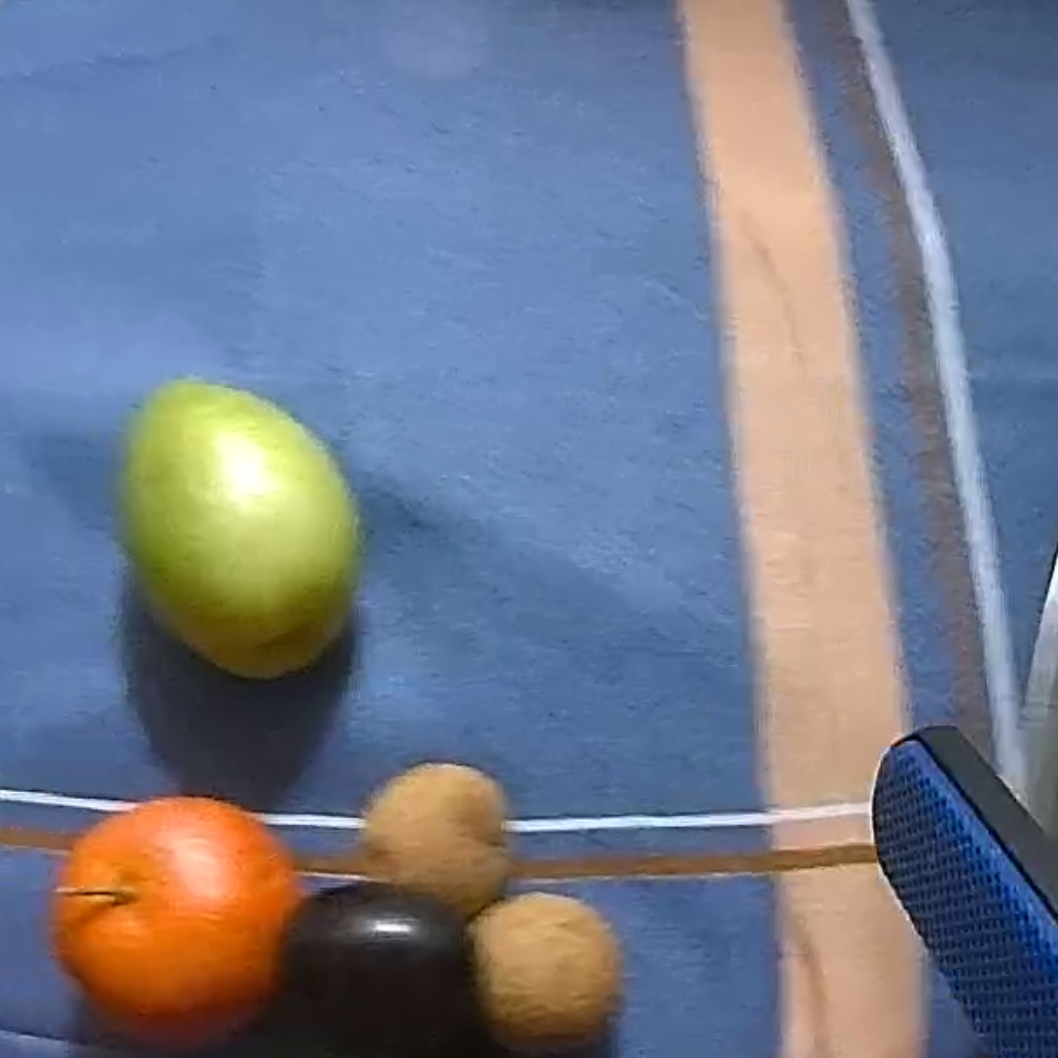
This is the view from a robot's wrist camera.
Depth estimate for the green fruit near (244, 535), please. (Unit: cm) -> 16
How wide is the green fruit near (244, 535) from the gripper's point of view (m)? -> 0.04
